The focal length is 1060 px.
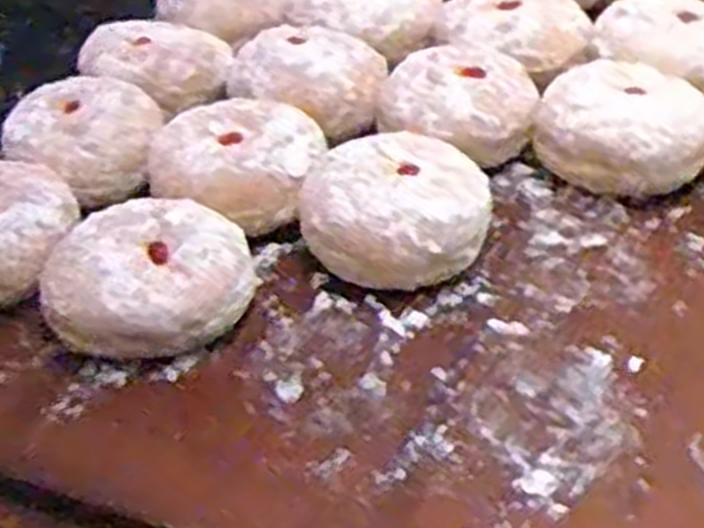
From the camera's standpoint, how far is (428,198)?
47.0 cm

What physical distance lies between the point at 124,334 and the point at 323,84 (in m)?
0.186

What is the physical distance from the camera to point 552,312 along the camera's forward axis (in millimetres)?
463

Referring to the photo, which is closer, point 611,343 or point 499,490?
point 499,490

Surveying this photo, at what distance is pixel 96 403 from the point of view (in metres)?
0.434

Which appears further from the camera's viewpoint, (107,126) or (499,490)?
(107,126)

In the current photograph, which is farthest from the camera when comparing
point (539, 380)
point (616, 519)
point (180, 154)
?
point (180, 154)

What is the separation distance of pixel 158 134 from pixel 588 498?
270mm

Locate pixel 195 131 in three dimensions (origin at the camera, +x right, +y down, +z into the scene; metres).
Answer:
(-0.077, -0.065, 0.519)

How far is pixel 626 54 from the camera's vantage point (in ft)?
1.877

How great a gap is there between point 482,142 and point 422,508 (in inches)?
8.00

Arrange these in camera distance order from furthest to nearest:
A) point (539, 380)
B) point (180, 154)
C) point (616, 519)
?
point (180, 154), point (539, 380), point (616, 519)

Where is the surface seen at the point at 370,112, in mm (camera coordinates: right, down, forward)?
(9, -78, 549)

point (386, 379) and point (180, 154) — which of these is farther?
point (180, 154)

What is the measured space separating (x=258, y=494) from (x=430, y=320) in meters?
0.113

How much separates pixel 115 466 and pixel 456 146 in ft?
0.734

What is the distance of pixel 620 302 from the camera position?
1.531 feet

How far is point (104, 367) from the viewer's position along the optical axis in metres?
0.441

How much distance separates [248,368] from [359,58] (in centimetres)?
20.1

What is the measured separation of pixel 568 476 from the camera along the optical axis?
397 millimetres

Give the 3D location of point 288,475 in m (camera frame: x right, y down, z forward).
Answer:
(-0.024, 0.080, 0.403)

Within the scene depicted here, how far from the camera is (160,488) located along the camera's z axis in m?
0.402

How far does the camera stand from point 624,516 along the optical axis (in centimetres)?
38.4
